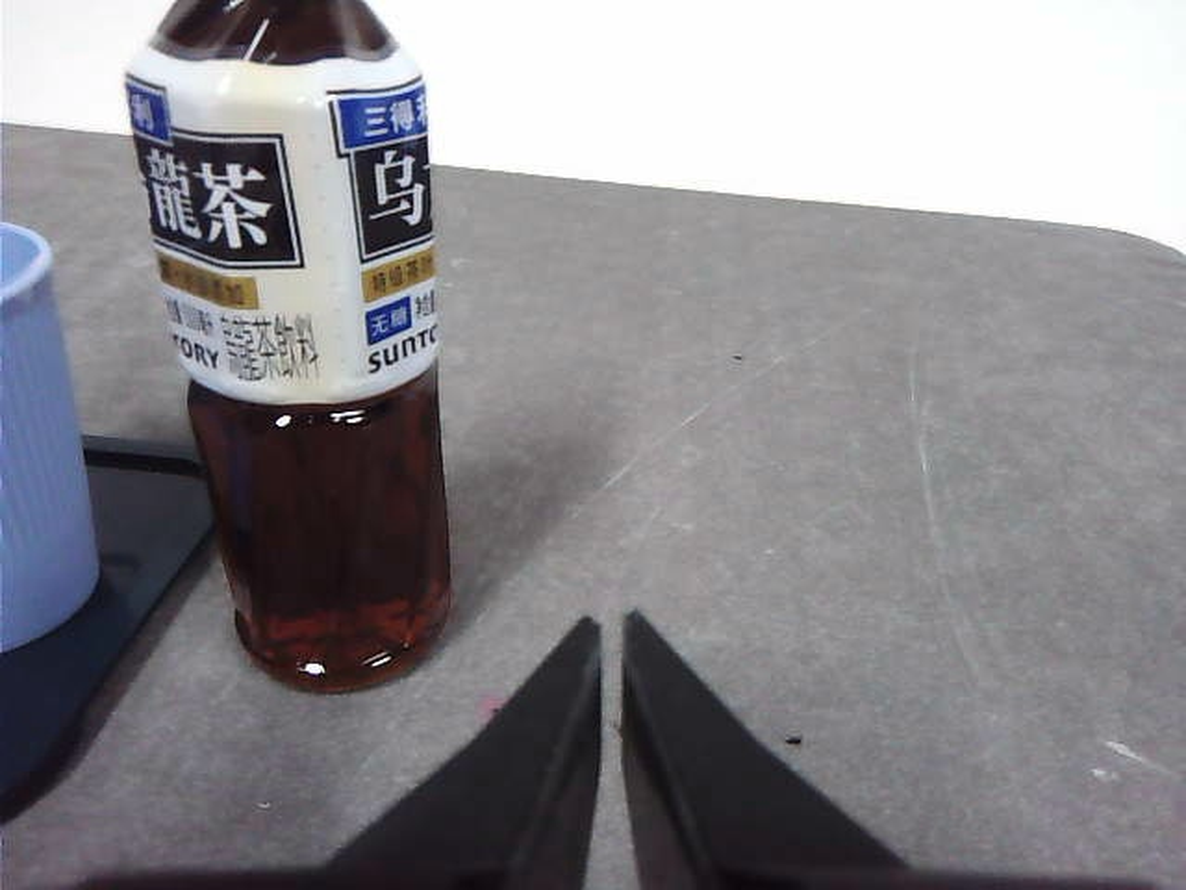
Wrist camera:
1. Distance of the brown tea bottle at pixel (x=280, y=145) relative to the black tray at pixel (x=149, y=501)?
Around 19.0 centimeters
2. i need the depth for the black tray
Around 30.4 centimeters
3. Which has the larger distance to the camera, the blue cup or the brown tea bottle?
The blue cup
